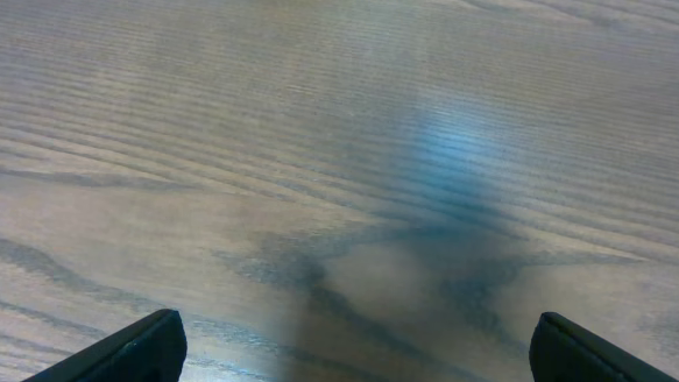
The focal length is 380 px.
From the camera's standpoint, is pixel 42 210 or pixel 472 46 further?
pixel 472 46

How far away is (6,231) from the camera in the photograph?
209 mm

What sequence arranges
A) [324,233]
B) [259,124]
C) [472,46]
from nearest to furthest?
[324,233] → [259,124] → [472,46]

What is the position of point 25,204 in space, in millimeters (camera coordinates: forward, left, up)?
(216, 175, -8)

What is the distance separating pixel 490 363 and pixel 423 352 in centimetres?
3.3

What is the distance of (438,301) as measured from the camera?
0.623 ft

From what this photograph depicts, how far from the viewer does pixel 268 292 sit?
0.634 feet

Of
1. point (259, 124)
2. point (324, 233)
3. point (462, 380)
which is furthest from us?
point (259, 124)

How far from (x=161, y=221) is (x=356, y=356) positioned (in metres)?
0.127

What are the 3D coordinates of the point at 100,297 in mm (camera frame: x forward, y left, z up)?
(193, 120, -54)

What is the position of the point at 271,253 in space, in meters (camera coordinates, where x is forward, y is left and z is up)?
(0.202, 0.036, -0.033)

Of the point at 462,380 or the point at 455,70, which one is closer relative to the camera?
the point at 462,380

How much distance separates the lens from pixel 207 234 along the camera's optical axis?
207 millimetres

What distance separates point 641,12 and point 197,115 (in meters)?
0.332

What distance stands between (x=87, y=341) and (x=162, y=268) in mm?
46

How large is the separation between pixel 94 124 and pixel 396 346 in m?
0.221

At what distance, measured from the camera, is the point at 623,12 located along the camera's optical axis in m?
0.278

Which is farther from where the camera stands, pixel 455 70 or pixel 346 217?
pixel 455 70

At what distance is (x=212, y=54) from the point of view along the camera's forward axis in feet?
0.858

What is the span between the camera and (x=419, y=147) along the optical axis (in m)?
0.228

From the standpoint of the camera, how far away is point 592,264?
0.644ft

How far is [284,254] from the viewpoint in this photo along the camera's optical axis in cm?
20.2

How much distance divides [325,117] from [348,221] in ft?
0.234
